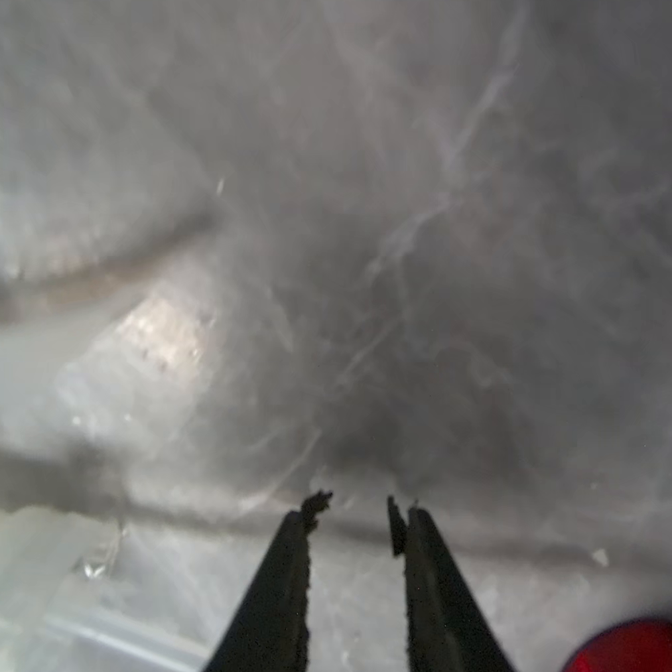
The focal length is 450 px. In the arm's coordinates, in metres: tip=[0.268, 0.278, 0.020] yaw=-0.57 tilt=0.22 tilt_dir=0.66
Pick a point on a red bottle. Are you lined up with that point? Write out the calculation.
Red bottle: pixel (643, 655)
Spot straight below the gripper: (342, 504)
Offset right in the image ≈ 0.079 m
Offset up in the image ≈ -0.045 m
Image right, in the arm's axes = (cos(yaw), sin(yaw)) = (cos(-0.57), sin(-0.57)) = (0.842, -0.540)
Image up, in the arm's axes = (-sin(yaw), cos(yaw)) = (0.540, 0.842)
Move = offset right · image right + offset up · image up = 0.079 · (0.842, -0.540) + (-0.045) · (0.540, 0.842) = (0.042, -0.081) m
Goal = tip + move = (0.268, 0.278) + (0.042, -0.081) = (0.310, 0.197) m
Length of the move = √(0.042² + (-0.081)²) = 0.091 m
Lined up (within 0.02 m)? 0.091 ≥ 0.02, so no
